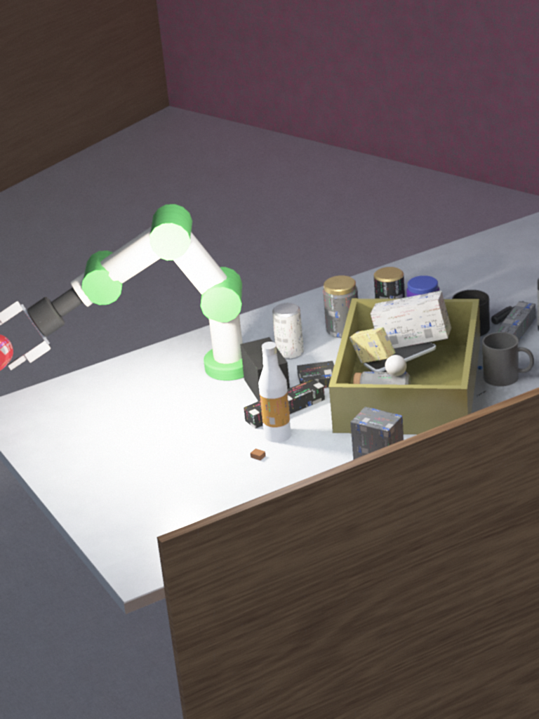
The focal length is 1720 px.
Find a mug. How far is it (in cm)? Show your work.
Location: (502, 359)
Opposite edges: (508, 333), (508, 385)
Apparent size = 385 − 333 = 52 px
Physical size ≈ 12.0 cm
Depth = focal length × physical size ÷ apparent size = 1720 × 12.0 ÷ 52 = 396.9 cm
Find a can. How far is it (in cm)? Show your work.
Location: (288, 330)
Opposite edges: (285, 302), (290, 358)
Apparent size = √((290 − 285)² + (358 − 302)²) = 56 px
Physical size ≈ 13.4 cm
Depth = focal length × physical size ÷ apparent size = 1720 × 13.4 ÷ 56 = 411.6 cm
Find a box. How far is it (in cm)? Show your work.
Location: (413, 319)
Opposite edges: (375, 328), (447, 313)
Apparent size = √((447 − 375)² + (328 − 313)²) = 74 px
Physical size ≈ 16.9 cm
Depth = focal length × physical size ÷ apparent size = 1720 × 16.9 ÷ 74 = 392.8 cm
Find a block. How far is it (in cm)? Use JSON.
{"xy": [257, 454], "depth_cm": 374.2}
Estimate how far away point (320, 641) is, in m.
3.274
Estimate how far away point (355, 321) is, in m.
4.059
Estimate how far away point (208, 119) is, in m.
7.895
